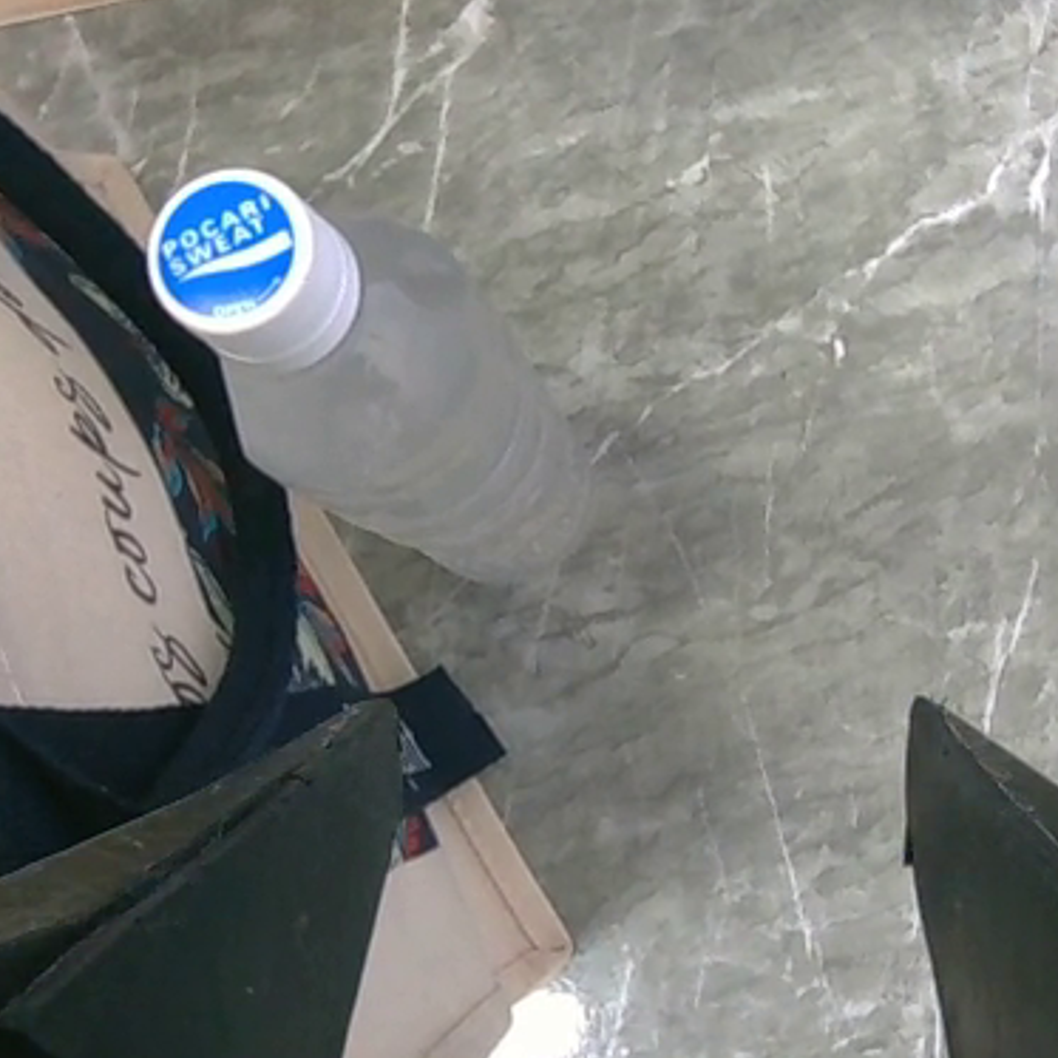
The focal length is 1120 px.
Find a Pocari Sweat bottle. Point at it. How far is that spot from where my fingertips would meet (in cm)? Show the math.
Where the fingertips would meet: pixel (644, 734), depth: about 14.9 cm
Pocari Sweat bottle: pixel (390, 401), depth: about 22.7 cm
Ahead = object depth - fingertip depth = 22.7 - 14.9 = 7.8 cm
Right of the fingertips: about -5.5 cm
Down from the fingertips: about -5.8 cm
Distance = sqrt(ahead^2 + right^2 + down^2) = sqrt(7.8^2 + (-5.5)^2 + (-5.8)^2) = 11.2 cm
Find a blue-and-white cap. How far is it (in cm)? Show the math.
Location: (245, 262)
Edge pixels: (196, 333), (309, 210)
Span in pixels = sqrt((309 - 196)^2 + (333 - 210)^2) = 167 px
Physical span: about 2.8 cm
Depth = focal length * physical span / span in pixels = 1120 * 2.8 / 167 = 18.8 cm
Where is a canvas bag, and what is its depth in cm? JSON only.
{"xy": [35, 514], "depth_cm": 18.4}
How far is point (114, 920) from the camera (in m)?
0.08
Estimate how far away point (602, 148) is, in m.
0.41
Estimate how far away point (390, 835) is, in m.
0.15
